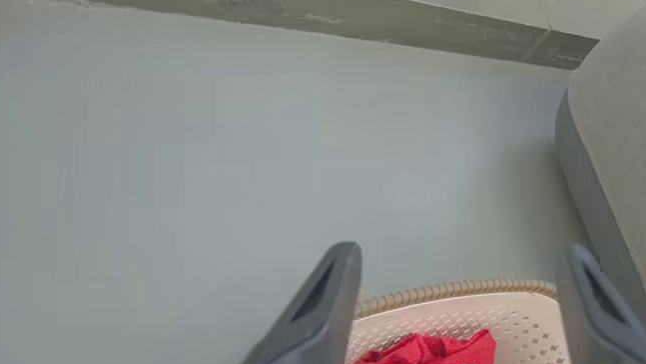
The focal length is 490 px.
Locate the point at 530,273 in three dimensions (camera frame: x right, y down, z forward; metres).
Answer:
(0.244, 0.107, 0.539)

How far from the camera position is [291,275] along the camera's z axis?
0.468 metres

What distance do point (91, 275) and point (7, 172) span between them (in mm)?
109

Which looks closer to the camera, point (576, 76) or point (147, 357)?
point (147, 357)

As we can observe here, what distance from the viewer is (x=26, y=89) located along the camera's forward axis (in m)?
0.493

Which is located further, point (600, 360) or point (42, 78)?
point (42, 78)

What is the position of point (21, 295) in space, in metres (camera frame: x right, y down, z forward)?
(-0.222, 0.086, 0.408)

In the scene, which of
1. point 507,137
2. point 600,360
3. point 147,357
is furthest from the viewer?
point 507,137

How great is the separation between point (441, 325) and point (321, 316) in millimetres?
343

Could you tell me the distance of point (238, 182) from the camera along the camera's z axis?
19.76 inches

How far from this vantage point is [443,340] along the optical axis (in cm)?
40.0

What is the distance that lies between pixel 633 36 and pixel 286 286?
438 mm

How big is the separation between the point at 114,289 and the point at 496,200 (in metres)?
0.413

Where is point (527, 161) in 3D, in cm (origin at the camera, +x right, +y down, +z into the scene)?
(27.5, -3.1, 63.1)

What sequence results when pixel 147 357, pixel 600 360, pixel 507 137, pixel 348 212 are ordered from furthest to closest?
pixel 507 137 → pixel 348 212 → pixel 147 357 → pixel 600 360

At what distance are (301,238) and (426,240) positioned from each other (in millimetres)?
138

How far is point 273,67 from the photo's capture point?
0.583m

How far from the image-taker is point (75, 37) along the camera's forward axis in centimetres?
53.4

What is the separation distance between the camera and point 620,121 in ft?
1.548

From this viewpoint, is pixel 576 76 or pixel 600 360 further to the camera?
pixel 576 76

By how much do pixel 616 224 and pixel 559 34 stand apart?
34.5 centimetres

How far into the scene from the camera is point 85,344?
401 millimetres

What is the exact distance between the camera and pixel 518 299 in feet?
1.265
